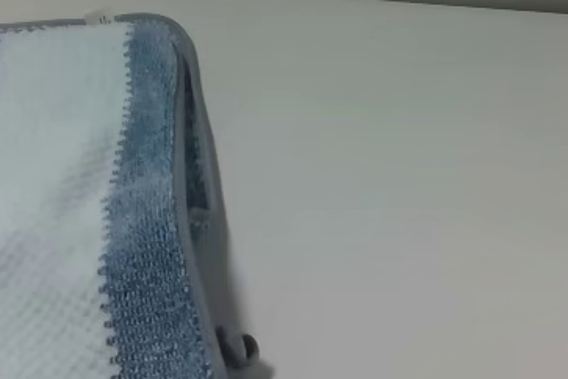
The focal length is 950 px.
The approach-axis offset between the TCP and the towel seen at <35, 158> is 14.7 inches.
The lateral shift required before the jaws line up with the towel seen at <35, 158> is 4.6 inches left.
